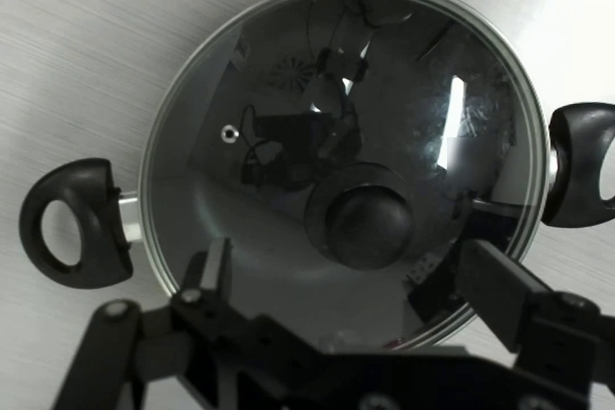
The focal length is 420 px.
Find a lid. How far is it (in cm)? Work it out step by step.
Location: (346, 152)
Edge pixels: (142, 175), (545, 175)
Span in the image = 545 - 142 = 403 px
True span ~ 24.9 cm
Depth = focal length * true span / span in the image = 420 * 24.9 / 403 = 26.0 cm
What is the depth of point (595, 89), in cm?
35.6
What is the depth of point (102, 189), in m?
0.253
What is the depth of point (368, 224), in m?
0.213
